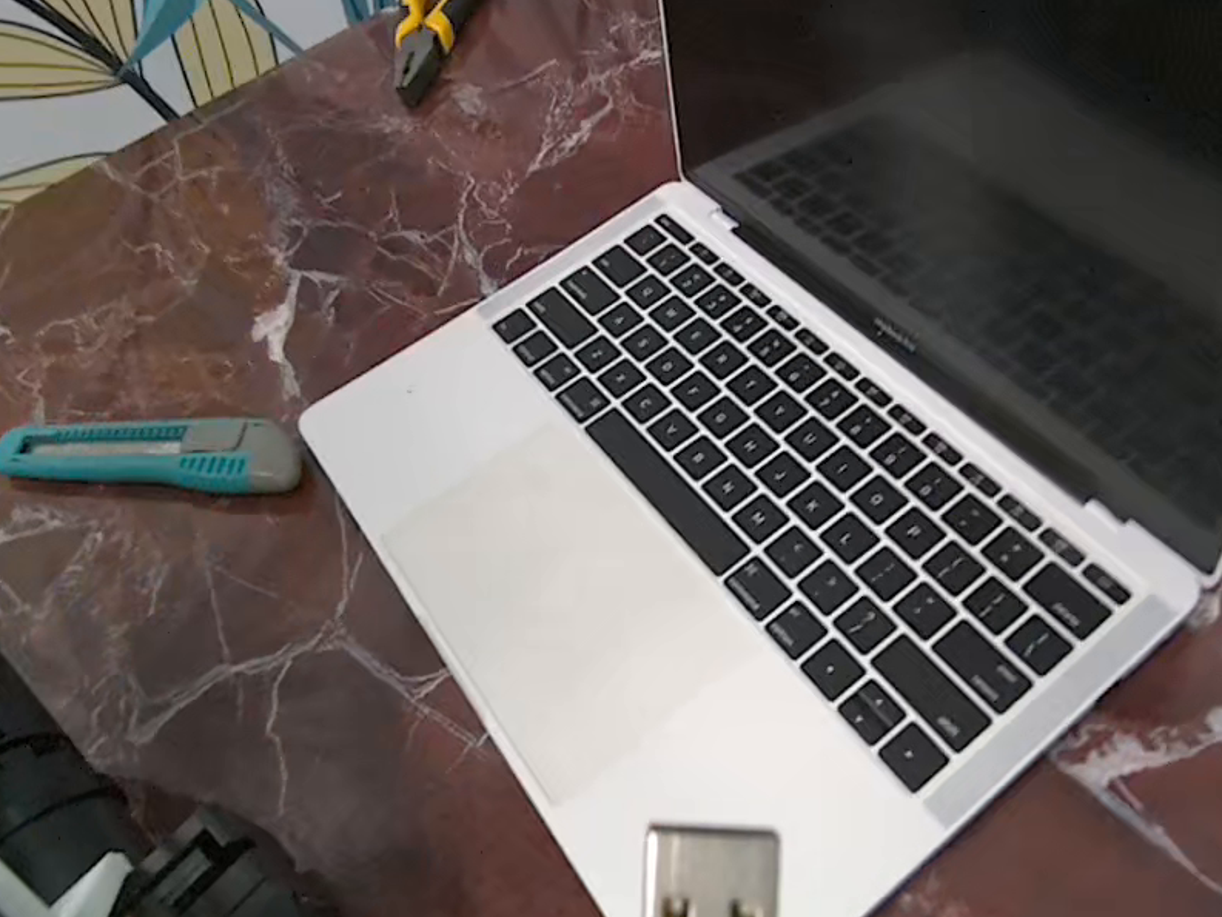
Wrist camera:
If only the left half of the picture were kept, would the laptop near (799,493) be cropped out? Yes
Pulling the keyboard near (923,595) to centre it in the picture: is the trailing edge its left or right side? Right
